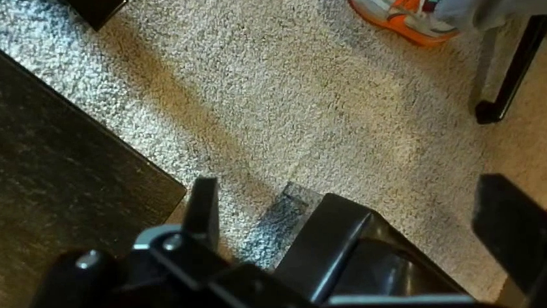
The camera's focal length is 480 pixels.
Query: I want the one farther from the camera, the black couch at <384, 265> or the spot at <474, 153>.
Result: spot at <474, 153>
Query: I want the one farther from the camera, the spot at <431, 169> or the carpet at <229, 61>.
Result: spot at <431, 169>
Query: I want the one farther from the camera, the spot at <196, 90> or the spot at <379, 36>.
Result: spot at <379, 36>
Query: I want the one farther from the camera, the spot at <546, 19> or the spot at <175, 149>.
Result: spot at <546, 19>
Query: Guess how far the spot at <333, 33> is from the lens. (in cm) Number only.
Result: 103.2
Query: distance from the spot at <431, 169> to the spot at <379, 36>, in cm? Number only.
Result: 37.0
